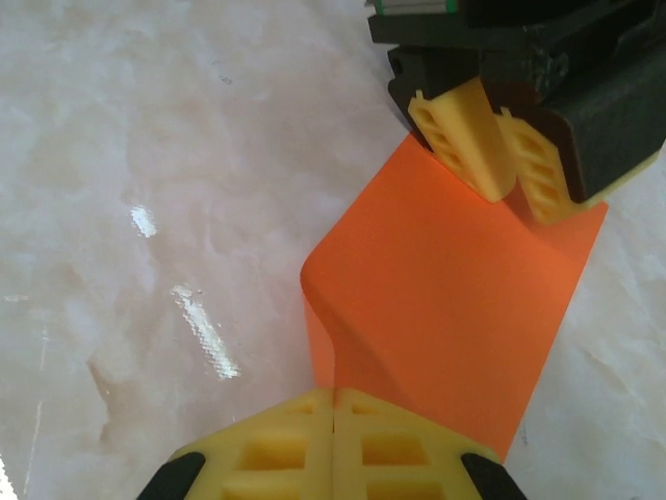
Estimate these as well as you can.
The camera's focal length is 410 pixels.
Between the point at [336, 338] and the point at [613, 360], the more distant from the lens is the point at [613, 360].
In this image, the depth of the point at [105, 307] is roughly 13.0 centimetres.
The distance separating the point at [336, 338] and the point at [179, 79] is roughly 12.1 centimetres.
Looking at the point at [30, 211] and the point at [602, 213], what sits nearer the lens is the point at [30, 211].
